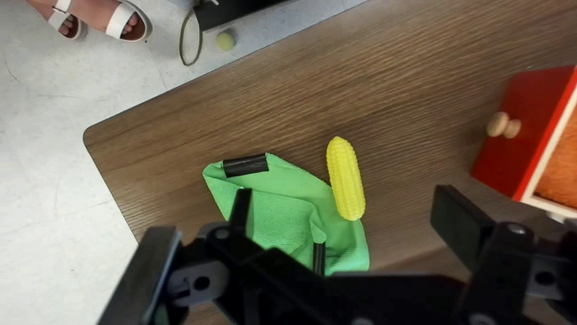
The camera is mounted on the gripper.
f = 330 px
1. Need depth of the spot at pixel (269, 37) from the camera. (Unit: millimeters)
Around 975 millimeters.
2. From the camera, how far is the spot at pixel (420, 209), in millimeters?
Around 378 millimeters.
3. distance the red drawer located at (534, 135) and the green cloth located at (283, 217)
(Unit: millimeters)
Around 253 millimeters.
